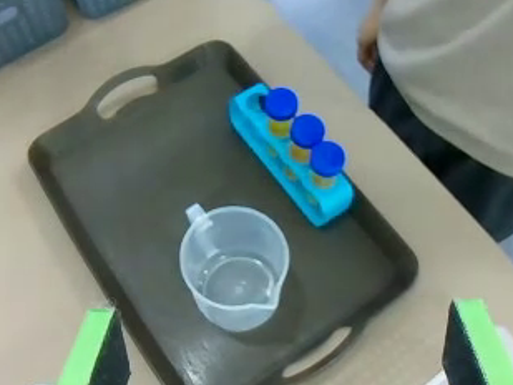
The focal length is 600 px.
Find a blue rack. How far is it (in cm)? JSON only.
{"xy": [321, 206], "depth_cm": 61.5}
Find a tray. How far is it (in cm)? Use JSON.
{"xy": [122, 173], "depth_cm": 68.3}
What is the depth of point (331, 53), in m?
1.945
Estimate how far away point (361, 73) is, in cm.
191.1
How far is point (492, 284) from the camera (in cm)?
62.5
